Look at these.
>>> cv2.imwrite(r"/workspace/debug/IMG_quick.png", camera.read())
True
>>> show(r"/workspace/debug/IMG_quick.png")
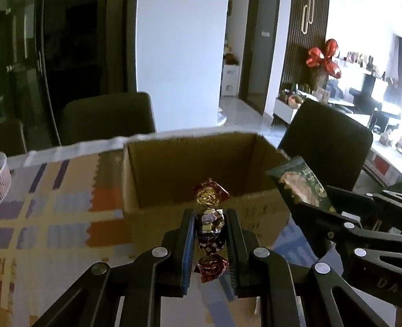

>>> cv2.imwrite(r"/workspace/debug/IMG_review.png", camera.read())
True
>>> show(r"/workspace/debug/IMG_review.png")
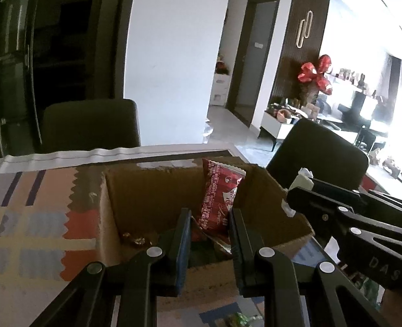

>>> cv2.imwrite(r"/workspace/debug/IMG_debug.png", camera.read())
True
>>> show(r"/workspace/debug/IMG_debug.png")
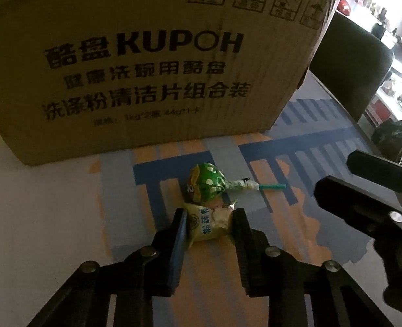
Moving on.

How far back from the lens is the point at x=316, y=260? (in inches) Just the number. 4.8
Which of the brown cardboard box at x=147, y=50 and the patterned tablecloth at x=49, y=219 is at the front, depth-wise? brown cardboard box
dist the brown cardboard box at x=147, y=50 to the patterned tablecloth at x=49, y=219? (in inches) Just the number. 5.2
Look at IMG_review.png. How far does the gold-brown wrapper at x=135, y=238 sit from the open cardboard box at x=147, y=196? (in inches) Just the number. 3.8
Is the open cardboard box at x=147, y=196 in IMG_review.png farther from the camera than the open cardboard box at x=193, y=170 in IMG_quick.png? No
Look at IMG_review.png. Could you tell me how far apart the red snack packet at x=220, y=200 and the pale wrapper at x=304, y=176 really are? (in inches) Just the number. 3.3
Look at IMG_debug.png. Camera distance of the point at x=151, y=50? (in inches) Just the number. 3.4
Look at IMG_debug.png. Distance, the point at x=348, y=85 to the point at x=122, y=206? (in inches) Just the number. 25.6
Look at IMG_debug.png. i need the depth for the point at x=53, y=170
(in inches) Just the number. 5.3
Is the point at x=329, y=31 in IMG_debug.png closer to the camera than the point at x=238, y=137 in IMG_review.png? Yes
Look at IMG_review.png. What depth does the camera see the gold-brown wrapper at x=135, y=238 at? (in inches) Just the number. 12.4
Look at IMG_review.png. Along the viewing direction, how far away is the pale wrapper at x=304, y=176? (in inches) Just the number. 6.2
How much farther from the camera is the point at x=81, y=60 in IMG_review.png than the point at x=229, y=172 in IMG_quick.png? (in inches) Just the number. 29.3
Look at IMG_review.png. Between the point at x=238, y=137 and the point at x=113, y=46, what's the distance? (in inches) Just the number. 76.4
